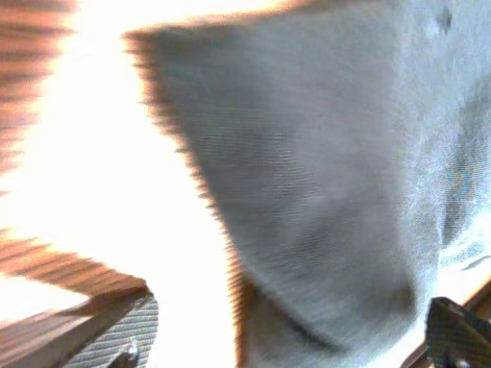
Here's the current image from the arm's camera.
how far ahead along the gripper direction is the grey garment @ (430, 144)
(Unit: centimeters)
4.9 cm

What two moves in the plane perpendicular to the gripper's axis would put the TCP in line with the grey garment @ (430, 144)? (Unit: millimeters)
right 52 mm; up 32 mm

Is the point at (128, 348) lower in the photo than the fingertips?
yes

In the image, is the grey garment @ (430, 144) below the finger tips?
no

